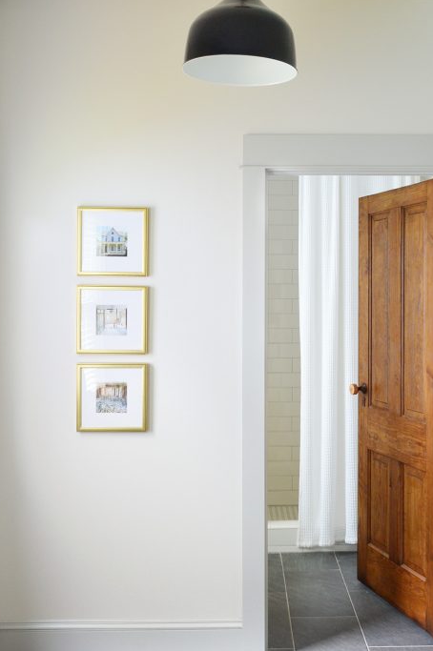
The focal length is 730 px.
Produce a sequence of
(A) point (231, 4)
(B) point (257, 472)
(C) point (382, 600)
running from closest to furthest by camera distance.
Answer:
1. (A) point (231, 4)
2. (B) point (257, 472)
3. (C) point (382, 600)

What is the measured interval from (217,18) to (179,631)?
237 cm

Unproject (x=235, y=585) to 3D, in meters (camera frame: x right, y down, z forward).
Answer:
(0.08, 1.11, 3.08)

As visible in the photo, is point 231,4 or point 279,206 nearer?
point 231,4

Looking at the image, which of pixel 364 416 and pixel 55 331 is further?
pixel 364 416

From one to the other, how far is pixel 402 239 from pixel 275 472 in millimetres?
2098

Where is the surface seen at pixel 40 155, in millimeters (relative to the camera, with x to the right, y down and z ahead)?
(-730, -704, 3113)

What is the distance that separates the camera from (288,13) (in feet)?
10.1

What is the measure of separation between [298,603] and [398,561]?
555 mm

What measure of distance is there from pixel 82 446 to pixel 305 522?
180 cm

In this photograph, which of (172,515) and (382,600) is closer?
(172,515)

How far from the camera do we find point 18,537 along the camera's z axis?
3.11 m

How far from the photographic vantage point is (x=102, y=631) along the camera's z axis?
10.1ft

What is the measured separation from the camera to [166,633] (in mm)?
3068

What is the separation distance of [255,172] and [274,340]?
6.68 feet

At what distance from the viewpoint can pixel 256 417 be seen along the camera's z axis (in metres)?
3.07

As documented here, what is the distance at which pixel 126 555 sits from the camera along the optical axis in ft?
10.2

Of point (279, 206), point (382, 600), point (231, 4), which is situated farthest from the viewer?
point (279, 206)

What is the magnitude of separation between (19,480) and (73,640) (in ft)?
2.34

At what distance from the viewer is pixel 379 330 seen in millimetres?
3680

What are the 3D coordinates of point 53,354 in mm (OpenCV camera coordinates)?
(-684, 122, 3117)

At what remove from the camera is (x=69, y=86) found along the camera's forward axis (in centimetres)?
311

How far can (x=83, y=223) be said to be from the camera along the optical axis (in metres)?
3.10
